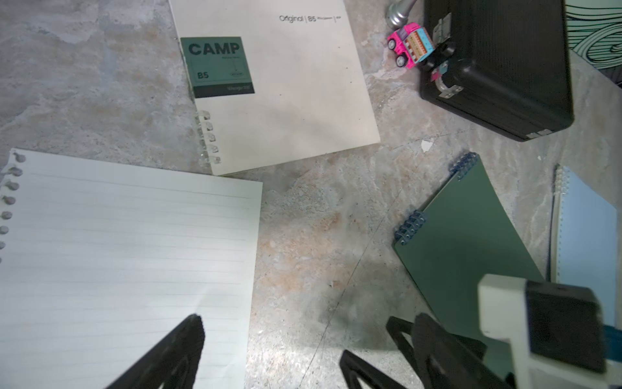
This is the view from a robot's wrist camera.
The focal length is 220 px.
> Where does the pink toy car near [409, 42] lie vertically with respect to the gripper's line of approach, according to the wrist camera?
up by 0.126 m
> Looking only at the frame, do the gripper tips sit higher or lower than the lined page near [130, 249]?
lower
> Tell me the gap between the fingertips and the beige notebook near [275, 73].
0.221 m
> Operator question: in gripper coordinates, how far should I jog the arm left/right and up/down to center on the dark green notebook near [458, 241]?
right by 0.199 m; down by 0.087 m
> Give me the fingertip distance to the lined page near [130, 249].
0.160 m
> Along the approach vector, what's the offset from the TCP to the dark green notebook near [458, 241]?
0.169 m
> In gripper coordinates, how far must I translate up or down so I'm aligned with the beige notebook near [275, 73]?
up by 0.094 m
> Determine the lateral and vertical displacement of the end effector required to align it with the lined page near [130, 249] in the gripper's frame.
left by 0.140 m; down by 0.023 m
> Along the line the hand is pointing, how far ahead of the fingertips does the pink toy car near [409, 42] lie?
0.248 m
